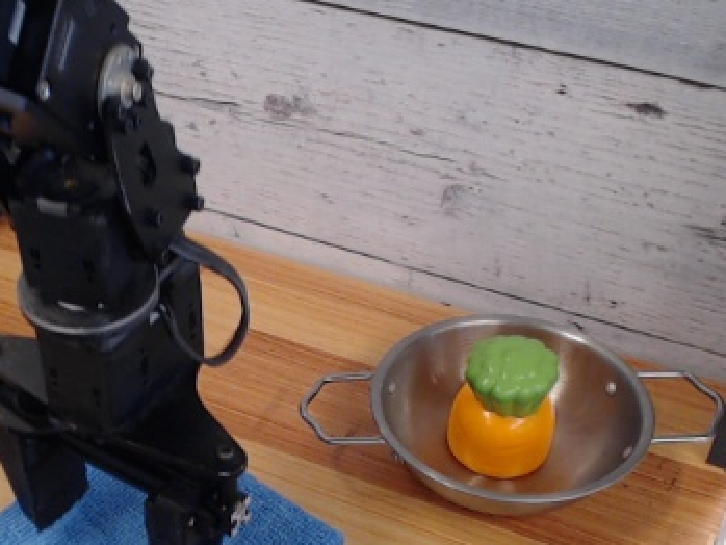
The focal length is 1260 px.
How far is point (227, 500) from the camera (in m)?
0.38
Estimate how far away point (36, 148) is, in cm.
34.9
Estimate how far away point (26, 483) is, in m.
0.42
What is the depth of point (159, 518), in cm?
38.2
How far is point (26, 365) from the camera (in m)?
0.40
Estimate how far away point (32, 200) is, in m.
0.33
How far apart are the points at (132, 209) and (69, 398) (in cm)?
7.6
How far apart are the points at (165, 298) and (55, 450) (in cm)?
8.5
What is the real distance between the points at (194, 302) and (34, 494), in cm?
9.2
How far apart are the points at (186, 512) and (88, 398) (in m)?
0.04
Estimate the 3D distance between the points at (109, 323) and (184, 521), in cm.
6.8
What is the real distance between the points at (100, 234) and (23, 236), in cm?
2.4
